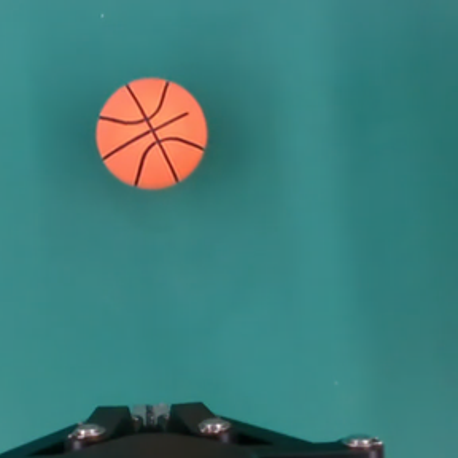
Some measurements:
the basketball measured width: 60 mm
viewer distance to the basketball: 372 mm
